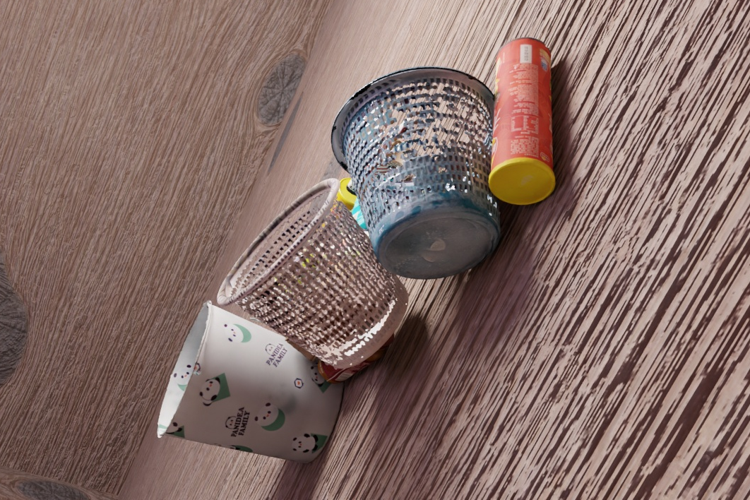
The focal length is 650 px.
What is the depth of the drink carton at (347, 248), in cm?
118.2
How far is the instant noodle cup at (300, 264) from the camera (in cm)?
137.7
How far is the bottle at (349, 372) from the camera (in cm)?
99.8
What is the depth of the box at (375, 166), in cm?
121.6
